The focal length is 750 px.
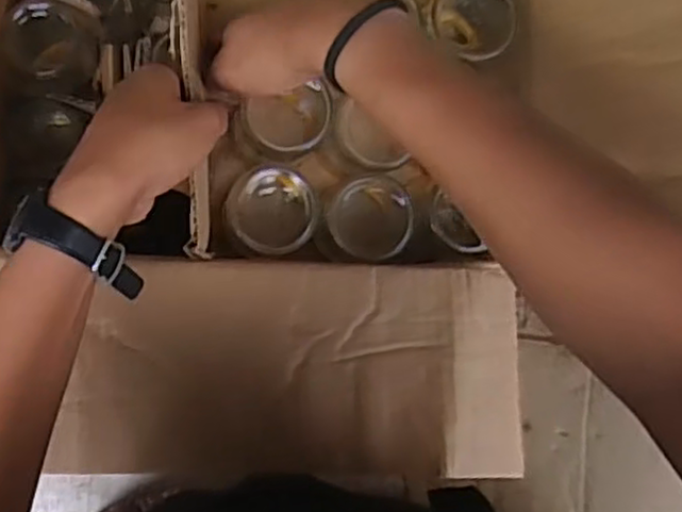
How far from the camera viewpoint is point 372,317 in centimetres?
47.0

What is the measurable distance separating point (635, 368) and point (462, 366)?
165mm

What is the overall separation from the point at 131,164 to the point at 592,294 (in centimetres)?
20.7

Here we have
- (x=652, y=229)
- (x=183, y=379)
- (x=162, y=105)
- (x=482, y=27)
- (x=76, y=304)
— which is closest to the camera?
(x=652, y=229)

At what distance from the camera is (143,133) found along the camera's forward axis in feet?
1.15

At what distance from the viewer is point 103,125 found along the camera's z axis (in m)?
0.35

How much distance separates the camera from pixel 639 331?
301mm

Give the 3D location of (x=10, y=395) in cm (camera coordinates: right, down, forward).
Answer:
(-14.1, 6.0, 30.6)

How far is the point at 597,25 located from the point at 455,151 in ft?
0.60

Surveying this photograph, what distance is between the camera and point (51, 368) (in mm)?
331

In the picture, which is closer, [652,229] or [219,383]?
[652,229]

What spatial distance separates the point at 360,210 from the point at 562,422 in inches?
9.55

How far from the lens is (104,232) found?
1.094 ft

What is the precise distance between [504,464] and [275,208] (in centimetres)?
21.0

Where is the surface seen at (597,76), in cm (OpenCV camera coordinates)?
(14.9, -10.5, 45.7)

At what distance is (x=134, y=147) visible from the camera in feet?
1.13

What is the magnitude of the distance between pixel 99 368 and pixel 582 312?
270 mm

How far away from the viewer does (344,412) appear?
1.510ft

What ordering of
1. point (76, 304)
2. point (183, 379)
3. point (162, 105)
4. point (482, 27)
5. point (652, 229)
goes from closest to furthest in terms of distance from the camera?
point (652, 229), point (76, 304), point (162, 105), point (183, 379), point (482, 27)

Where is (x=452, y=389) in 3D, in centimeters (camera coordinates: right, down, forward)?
(6.7, 8.1, 46.9)

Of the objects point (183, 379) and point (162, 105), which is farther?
point (183, 379)

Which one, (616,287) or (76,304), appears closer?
(616,287)

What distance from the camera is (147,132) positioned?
35.3 cm
